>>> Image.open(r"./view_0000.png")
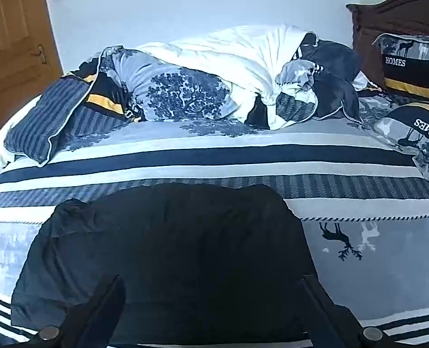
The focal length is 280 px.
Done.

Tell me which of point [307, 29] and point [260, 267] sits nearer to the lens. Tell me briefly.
Point [260, 267], by the look of it.
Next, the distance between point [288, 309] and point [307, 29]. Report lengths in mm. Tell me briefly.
It comes to 2114 millimeters.
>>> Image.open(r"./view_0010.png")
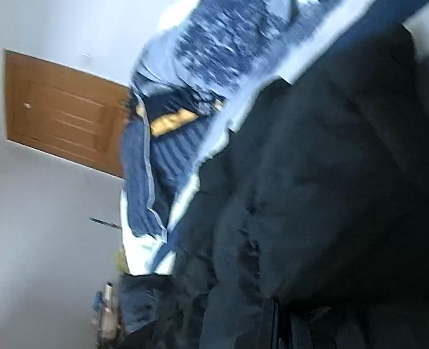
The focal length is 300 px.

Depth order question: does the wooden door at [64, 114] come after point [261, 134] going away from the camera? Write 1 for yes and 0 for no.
1
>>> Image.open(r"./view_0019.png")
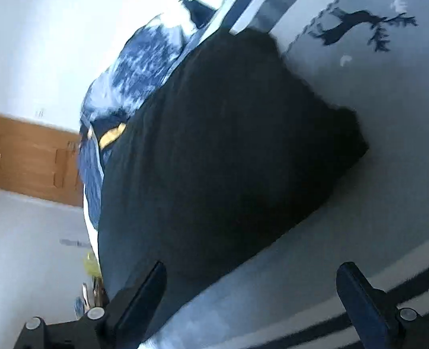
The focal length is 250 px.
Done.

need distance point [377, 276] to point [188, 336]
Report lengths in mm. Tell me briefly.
281 millimeters or so.
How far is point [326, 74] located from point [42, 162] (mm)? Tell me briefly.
~2666 millimeters
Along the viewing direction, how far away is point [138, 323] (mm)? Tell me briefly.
Roughly 80 millimeters.
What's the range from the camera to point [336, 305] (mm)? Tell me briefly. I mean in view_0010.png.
Looks like 106 millimeters.
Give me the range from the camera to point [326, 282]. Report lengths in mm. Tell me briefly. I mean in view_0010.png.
104 millimeters from the camera.
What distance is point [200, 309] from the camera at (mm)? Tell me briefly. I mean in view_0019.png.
The camera is 281 millimeters from point [200, 309].
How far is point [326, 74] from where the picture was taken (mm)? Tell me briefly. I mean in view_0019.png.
It's roughly 182 millimeters from the lens.
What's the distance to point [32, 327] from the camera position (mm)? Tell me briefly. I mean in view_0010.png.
1740 millimeters from the camera.
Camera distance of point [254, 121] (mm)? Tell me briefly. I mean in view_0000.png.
959 millimeters, roughly.
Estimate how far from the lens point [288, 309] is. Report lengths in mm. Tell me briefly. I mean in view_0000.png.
The depth is 351 millimeters.
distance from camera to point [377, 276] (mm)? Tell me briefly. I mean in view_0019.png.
I'd estimate 113 millimeters.
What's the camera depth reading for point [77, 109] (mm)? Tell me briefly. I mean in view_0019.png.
That's 1873 millimeters.
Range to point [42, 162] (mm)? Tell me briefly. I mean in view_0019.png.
The depth is 2075 millimeters.
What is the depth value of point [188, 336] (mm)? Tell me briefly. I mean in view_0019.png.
The depth is 292 millimeters.
